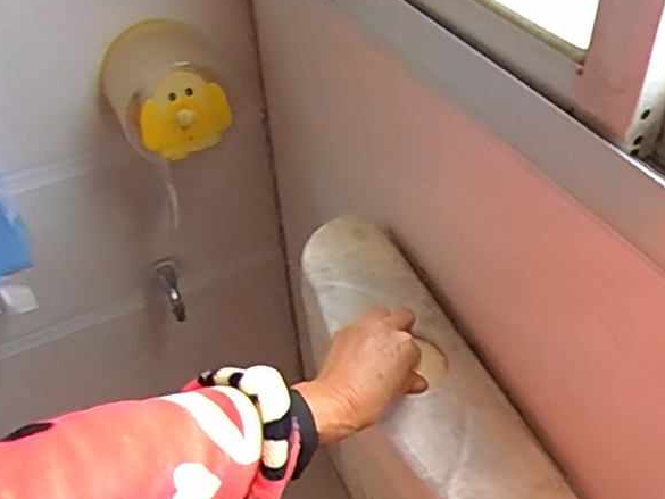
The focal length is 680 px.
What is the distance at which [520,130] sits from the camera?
1104mm

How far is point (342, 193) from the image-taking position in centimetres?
127.5

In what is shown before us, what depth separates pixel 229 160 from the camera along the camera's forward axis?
1139 mm

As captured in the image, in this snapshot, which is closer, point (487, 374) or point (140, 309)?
point (487, 374)

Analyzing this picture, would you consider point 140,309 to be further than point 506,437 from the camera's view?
Yes

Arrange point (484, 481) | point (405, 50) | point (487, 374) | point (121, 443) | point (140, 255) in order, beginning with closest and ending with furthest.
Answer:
point (121, 443), point (484, 481), point (487, 374), point (405, 50), point (140, 255)

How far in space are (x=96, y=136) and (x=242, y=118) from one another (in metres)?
0.23

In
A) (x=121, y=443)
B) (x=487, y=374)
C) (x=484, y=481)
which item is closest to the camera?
(x=121, y=443)

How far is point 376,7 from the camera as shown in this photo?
2.949 feet

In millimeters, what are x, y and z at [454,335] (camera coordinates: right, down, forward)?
(117, 83, 655)

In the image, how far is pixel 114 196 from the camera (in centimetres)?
105.3

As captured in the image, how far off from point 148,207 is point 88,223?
102mm

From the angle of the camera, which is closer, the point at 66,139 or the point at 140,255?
the point at 66,139

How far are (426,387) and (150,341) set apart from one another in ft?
2.56

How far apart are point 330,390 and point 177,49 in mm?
608

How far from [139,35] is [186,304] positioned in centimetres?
52.1

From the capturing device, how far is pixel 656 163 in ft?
1.37

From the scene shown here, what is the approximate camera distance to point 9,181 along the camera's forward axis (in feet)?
3.24

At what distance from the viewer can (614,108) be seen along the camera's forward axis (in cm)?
39.0

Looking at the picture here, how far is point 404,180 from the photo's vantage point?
1.26 m

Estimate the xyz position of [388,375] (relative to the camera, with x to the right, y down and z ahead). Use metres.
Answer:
(0.045, 0.101, 0.544)

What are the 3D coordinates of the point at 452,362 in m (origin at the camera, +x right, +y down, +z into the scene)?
(0.113, 0.105, 0.634)

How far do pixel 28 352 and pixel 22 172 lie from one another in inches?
14.28
